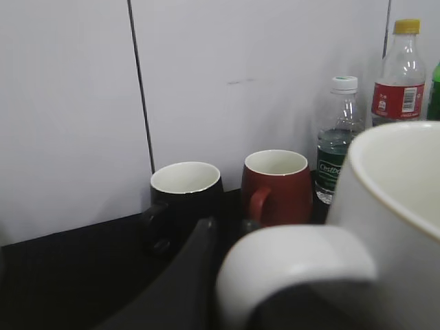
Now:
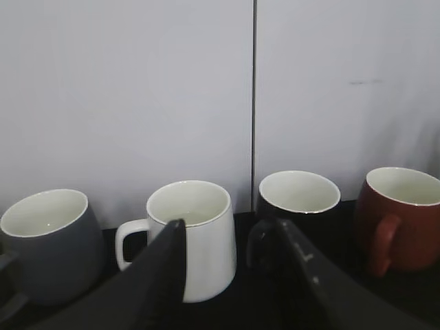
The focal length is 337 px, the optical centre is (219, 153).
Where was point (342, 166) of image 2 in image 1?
[234, 157]
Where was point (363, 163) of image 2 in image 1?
[251, 152]
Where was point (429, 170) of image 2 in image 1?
[306, 152]
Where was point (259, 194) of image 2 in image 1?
[151, 186]
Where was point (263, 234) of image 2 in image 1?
[153, 219]
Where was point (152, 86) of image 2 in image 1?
[38, 96]
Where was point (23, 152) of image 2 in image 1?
out of view
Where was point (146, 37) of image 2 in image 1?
[25, 50]
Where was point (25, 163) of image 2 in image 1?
out of view
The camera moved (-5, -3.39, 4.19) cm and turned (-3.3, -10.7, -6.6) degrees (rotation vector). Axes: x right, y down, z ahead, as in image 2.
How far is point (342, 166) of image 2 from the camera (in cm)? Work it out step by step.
Same point in image 1: (234, 157)
Lens distortion: small
With the camera's turn undone = (234, 157) rotated by (3.3, 10.7, 6.6) degrees = (299, 143)
Parallax in x = 299 - 342 = -43 px
Pixels from centre = 299 - 219 = 80 px
Depth = (focal length * move right - pixels from centre * move ahead) / parallax = (337 * (-5) - 80 * 4.19) / (-43) = (-1685 - 335.2) / (-43) = -2020.2 / (-43) = 47.0 cm
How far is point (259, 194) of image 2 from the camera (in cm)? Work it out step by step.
Same point in image 1: (151, 186)
Lens distortion: small
With the camera's turn undone = (151, 186) rotated by (3.3, 10.7, 6.6) degrees = (213, 162)
Parallax in x = 213 - 259 = -46 px
Pixels from centre = 213 - 219 = -6 px
Depth = (focal length * move right - pixels from centre * move ahead) / parallax = (337 * (-5) - (-6) * 4.19) / (-46) = (-1685 - (-25.14)) / (-46) = -1659.86 / (-46) = 36.1 cm
